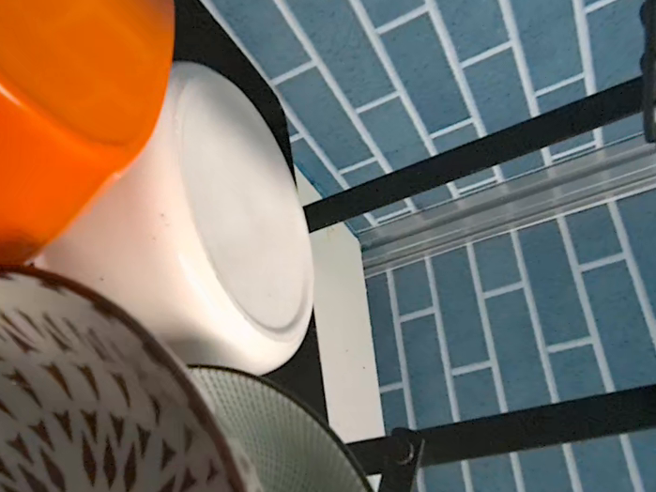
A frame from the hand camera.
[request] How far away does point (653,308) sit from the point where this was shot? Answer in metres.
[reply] 0.566 metres or so.
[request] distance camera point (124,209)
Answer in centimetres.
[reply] It's about 17.1 centimetres away.
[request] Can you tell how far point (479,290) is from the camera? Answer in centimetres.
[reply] 63.4 centimetres.
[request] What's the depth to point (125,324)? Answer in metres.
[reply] Maybe 0.105 metres.
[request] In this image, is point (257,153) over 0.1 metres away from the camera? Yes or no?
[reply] yes
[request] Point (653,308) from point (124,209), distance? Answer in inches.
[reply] Somewhere around 20.0 inches.
